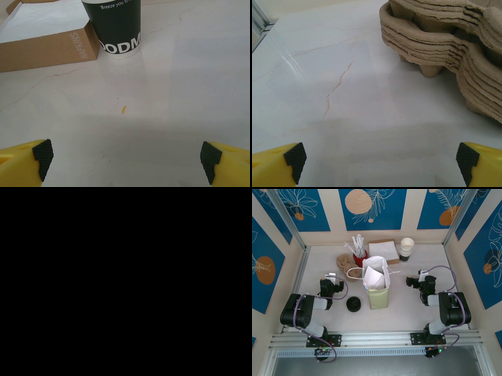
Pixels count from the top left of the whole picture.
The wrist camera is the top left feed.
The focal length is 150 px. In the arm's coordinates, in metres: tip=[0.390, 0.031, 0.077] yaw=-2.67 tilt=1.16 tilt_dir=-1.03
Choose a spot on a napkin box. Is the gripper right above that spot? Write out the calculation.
Napkin box: at (47, 39)
Going straight down, the gripper lands at: (136, 172)
Offset right in the image ~ -0.126 m
Offset up in the image ~ 0.179 m
Image right, in the arm's axes = (cos(yaw), sin(yaw)) = (cos(-2.67), sin(-2.67)) = (-0.891, -0.454)
Image up, in the arm's axes = (-sin(yaw), cos(yaw)) = (0.454, -0.891)
Move = offset right * image right + offset up * image up = -0.126 * (-0.891, -0.454) + 0.179 * (0.454, -0.891) = (0.194, -0.102) m
Goal = tip + move = (0.390, 0.031) + (0.194, -0.102) = (0.584, -0.071) m
Length of the move = sqrt(0.194**2 + (-0.102)**2) = 0.219 m
Lined up (within 0.02 m)? 0.219 >= 0.02, so no
